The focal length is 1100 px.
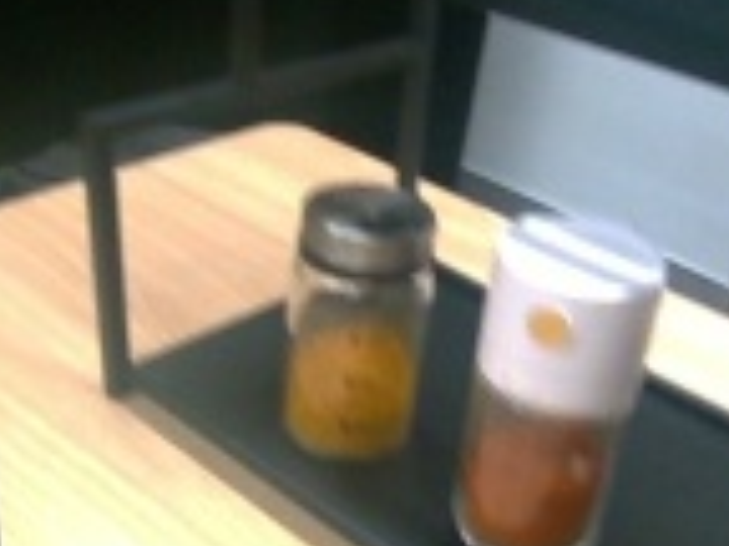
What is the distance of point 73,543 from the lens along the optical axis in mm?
448

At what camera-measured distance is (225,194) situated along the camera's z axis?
0.766 metres

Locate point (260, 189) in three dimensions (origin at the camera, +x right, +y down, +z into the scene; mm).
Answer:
(-71, -56, 776)

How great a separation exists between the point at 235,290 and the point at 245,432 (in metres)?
0.170

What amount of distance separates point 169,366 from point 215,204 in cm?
23.5

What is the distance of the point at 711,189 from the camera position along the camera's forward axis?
1879 mm

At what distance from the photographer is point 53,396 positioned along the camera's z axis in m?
0.537

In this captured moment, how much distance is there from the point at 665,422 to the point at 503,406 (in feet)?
0.544

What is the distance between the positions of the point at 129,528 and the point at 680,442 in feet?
0.804

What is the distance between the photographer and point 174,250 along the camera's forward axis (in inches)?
26.96

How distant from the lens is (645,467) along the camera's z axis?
1.536 feet

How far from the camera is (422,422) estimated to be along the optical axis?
497 mm

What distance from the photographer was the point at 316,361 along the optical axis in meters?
0.449

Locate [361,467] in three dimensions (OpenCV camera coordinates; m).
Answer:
(-0.001, 0.083, 0.466)
